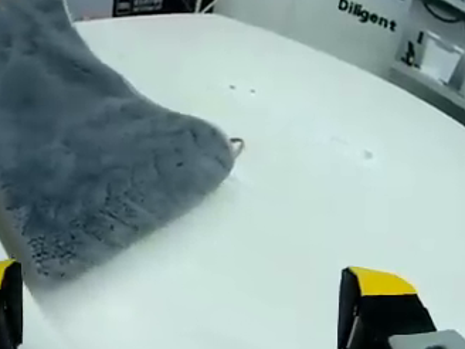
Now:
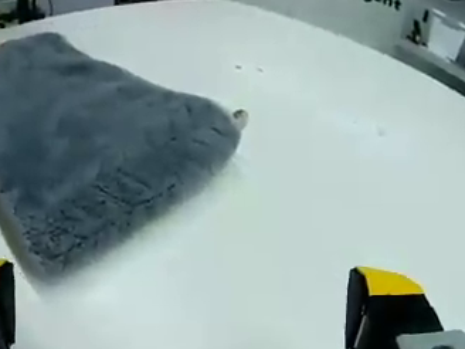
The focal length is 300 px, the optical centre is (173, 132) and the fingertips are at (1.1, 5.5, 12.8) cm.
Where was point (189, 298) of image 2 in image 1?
[184, 317]
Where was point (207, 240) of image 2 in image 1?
[203, 262]
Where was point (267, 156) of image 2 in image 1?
[262, 180]
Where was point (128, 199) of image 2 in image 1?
[134, 224]
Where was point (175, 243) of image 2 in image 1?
[172, 265]
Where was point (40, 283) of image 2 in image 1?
[43, 299]
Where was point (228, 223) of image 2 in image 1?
[224, 246]
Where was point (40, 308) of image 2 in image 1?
[42, 323]
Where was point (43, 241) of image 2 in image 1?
[53, 265]
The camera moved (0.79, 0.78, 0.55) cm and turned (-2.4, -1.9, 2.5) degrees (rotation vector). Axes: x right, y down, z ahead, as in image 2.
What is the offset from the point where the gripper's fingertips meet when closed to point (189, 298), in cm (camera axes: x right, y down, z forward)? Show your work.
In image 1: (184, 317)
Lens distortion: too large to triangulate
Estimated depth ~ 15.2 cm
Right of the camera ~ 0.9 cm
Down from the camera ~ 9.5 cm
From the fingertips = (right, down, depth) - fingertips = (0.9, 9.5, 15.2) - (1.1, 5.5, 12.8) = (-0.2, 4.0, 2.4) cm
Would the fingertips close on that exact spot? no
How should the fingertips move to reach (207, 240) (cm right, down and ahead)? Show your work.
In image 1: (203, 262)
Lens distortion: large, but it has little effect on this depth
Corrected for the turn = (203, 262) rotated by (2.4, 1.9, -2.5) degrees = (218, 246)
Parallax in x = 218 - 207 = 11 px
Pixels from centre = 218 - 173 = 45 px
Depth = (focal length * move right - pixels from centre * move ahead) / parallax = (300 * 0.79 - 45 * 0.55) / 11 = (237 - 24.75) / 11 = 212.25 / 11 = 19.3 cm
Right of the camera ~ 2.3 cm
Down from the camera ~ 7.3 cm
From the fingertips = (right, down, depth) - fingertips = (2.3, 7.3, 19.3) - (1.1, 5.5, 12.8) = (1.2, 1.8, 6.5) cm
Would the fingertips close on that exact spot? no
